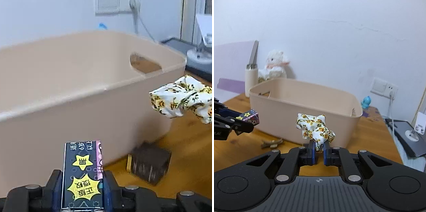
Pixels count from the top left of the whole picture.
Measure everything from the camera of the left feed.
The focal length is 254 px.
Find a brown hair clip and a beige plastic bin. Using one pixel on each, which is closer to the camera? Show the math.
Brown hair clip: at (150, 165), depth ≈ 27.5 cm
Beige plastic bin: at (62, 104), depth ≈ 22.0 cm
Compare the depths: 22.0 < 27.5
Closer to the camera: beige plastic bin
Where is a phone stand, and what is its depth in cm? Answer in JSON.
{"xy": [206, 40], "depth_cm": 67.1}
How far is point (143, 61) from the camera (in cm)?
40.7
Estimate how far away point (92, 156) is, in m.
0.142
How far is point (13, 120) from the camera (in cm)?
20.6
